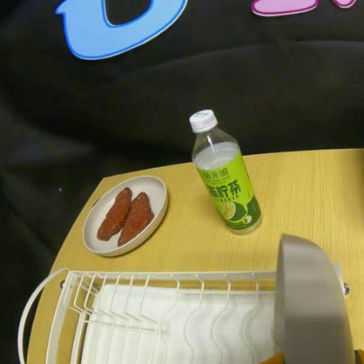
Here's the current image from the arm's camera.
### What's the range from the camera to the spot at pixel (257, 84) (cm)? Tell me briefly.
The camera is separated from the spot at pixel (257, 84) by 51.1 cm.

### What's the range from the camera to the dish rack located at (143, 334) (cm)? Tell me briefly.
The camera is separated from the dish rack located at (143, 334) by 34.9 cm.

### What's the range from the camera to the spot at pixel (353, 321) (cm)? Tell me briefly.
The camera is separated from the spot at pixel (353, 321) by 23.6 cm.

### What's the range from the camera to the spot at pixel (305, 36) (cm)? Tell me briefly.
The camera is separated from the spot at pixel (305, 36) by 41.9 cm.

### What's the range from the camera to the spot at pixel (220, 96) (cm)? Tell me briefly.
The camera is separated from the spot at pixel (220, 96) by 55.1 cm.

